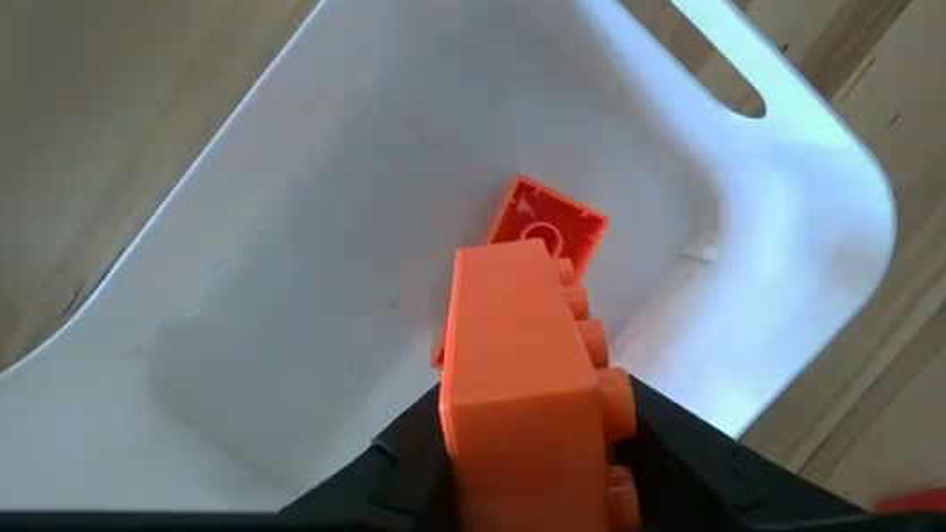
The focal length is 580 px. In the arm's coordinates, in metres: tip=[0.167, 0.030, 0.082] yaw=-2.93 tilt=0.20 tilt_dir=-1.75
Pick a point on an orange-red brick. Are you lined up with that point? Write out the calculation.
Orange-red brick: pixel (531, 419)
Going straight down, the gripper lands at: (545, 401)
Error right in the image ~ -0.007 m
Error up in the image ~ 0.010 m (measured in the arm's xy plane; from this camera angle, the point appears below the landing spot)
Image right, in the arm's axes = (cos(yaw), sin(yaw)) = (cos(-2.93), sin(-2.93)) = (-0.978, -0.210)
Image up, in the arm's axes = (-sin(yaw), cos(yaw)) = (0.210, -0.978)
Move = error right * image right + error up * image up = -0.007 * (-0.978, -0.210) + 0.010 * (0.210, -0.978) = (0.009, -0.008) m
New position = tip + move = (0.167, 0.030) + (0.009, -0.008) = (0.176, 0.022) m
Distance to move = sqrt(0.009**2 + (-0.008)**2) = 0.012 m
Lined up (within 0.02 m)? 0.012 < 0.02, so yes
